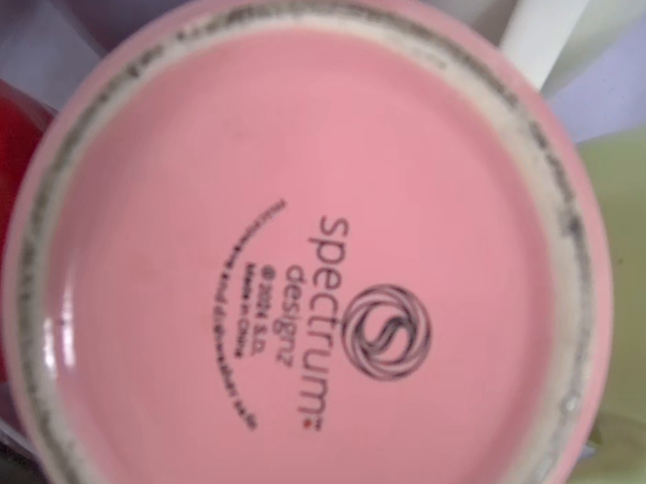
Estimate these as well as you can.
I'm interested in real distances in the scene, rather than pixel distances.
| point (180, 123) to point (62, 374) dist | 3 centimeters |
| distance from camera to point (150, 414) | 6 centimeters |
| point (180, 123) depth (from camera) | 6 centimeters |
